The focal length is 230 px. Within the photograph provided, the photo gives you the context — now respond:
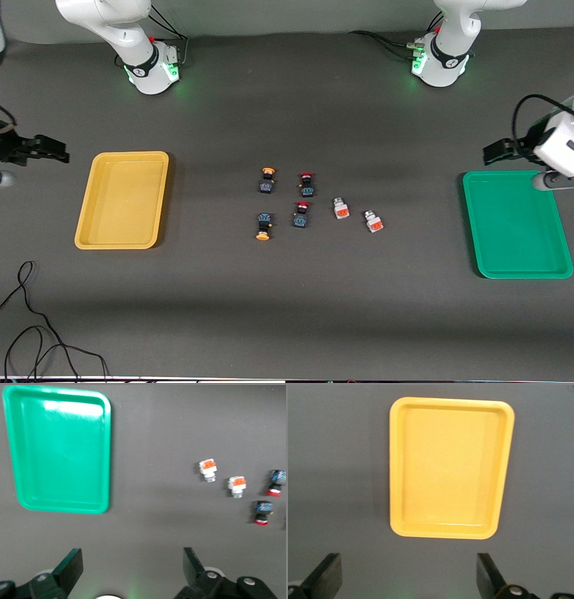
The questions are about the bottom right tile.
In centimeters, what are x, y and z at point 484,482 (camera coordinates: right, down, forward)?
(12.8, -2.4, 56.8)

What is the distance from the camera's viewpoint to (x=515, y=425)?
1.715ft

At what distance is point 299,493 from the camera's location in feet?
1.870

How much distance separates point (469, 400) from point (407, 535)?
0.350 meters

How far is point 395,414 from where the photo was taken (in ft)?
1.564

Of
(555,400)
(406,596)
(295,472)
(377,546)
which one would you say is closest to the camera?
(555,400)

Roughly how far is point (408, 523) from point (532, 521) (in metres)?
0.321

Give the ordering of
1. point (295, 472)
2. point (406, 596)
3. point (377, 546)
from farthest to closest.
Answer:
point (406, 596) → point (377, 546) → point (295, 472)

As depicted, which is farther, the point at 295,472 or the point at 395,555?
the point at 395,555

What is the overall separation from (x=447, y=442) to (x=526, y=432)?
17.9 cm

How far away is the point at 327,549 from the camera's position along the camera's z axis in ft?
2.064

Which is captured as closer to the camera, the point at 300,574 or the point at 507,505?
the point at 507,505

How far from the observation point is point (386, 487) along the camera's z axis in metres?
0.569

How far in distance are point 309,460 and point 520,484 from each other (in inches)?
20.33

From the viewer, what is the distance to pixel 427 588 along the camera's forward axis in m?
0.683

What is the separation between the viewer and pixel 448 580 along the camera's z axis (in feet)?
2.214

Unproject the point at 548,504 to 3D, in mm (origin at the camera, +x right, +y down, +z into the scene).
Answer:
(295, 31, 595)

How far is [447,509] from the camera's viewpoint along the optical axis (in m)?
0.593

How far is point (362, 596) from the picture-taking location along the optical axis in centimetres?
69.0

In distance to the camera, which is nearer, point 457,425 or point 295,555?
point 457,425

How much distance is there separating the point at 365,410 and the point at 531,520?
49.2 cm

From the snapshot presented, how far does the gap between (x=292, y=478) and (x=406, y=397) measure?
0.347 m

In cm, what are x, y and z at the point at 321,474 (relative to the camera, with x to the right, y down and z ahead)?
(-27.1, -4.2, 55.4)
